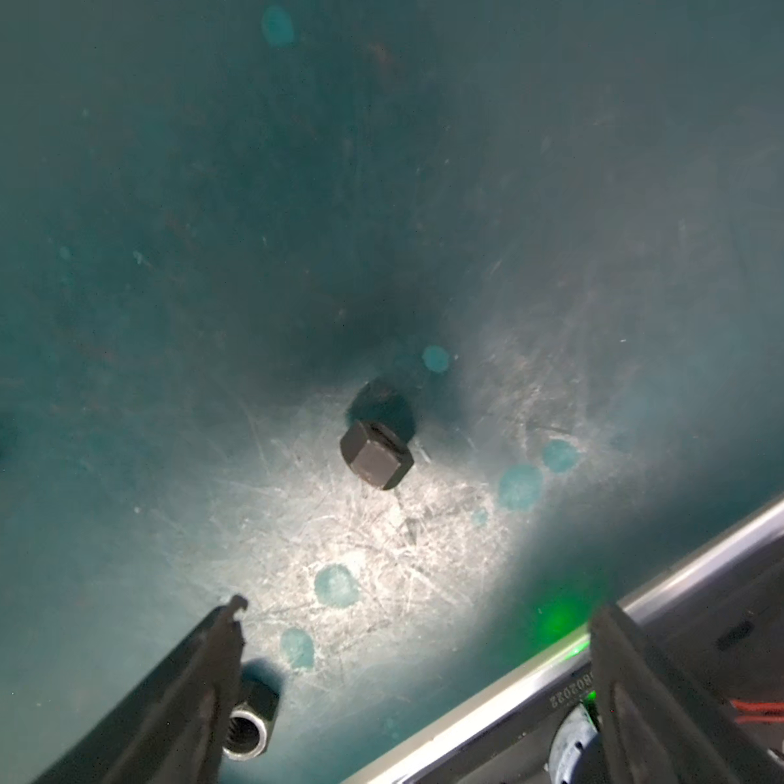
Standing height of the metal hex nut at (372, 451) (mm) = 21
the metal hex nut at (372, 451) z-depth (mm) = 132
